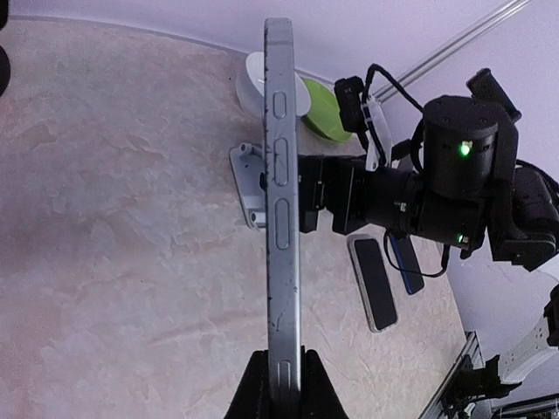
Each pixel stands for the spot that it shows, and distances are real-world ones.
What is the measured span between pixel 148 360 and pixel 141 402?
0.039 m

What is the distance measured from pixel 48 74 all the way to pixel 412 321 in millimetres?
668

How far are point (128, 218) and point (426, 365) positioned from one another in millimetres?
553

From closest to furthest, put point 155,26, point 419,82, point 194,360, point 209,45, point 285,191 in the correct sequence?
point 285,191
point 194,360
point 155,26
point 209,45
point 419,82

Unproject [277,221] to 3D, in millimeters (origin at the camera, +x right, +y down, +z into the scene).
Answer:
(-1, 3, 70)

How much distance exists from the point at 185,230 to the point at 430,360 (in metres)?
0.511

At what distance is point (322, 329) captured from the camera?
1.207 ft

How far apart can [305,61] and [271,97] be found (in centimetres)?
62.7

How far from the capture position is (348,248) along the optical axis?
46.8cm

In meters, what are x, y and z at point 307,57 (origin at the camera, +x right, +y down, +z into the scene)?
(0.059, -0.328, 0.607)

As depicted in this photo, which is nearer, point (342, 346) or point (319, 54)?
point (342, 346)

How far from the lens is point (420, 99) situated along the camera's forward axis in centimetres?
78.3

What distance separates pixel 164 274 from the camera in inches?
10.76

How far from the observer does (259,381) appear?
0.241ft

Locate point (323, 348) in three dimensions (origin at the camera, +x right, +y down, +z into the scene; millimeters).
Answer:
(54, 173, 356)

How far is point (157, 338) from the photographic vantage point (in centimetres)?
24.3

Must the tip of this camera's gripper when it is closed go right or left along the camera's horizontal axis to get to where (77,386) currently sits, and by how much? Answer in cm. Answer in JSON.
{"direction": "left", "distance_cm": 16.3}

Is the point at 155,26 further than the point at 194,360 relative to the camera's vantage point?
Yes

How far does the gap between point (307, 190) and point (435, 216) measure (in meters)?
0.113

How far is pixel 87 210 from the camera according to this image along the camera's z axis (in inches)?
9.71

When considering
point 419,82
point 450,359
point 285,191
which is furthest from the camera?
point 419,82

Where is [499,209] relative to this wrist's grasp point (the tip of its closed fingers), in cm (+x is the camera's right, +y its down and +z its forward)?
(16.0, -5.1, 9.5)

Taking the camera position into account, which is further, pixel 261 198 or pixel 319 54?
pixel 319 54

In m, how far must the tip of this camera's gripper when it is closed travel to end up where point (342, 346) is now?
0.321

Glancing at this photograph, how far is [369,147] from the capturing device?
0.873 ft

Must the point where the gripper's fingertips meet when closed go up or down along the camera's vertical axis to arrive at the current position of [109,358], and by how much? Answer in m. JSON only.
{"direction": "down", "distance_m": 0.072}

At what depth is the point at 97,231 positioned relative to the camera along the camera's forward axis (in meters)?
0.246
